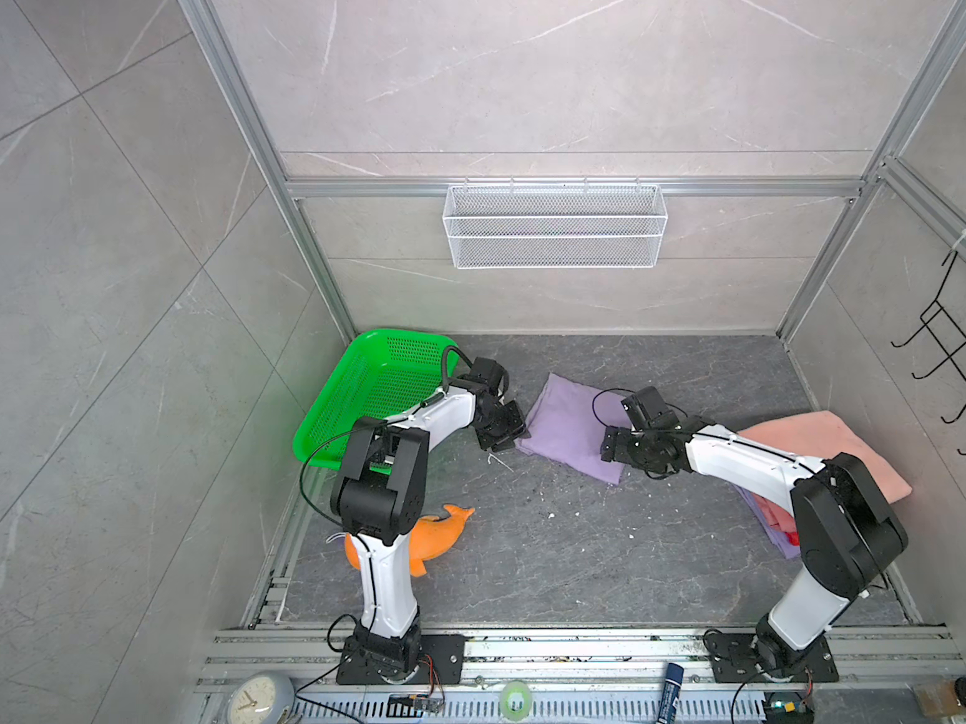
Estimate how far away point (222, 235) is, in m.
0.788
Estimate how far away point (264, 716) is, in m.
0.667
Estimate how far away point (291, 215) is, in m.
0.952
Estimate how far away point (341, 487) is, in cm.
53.8
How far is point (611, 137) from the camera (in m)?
0.874
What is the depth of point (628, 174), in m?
0.928
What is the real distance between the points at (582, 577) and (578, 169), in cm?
79.2
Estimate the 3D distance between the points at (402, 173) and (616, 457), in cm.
70.4
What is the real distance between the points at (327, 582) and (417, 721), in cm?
28.8
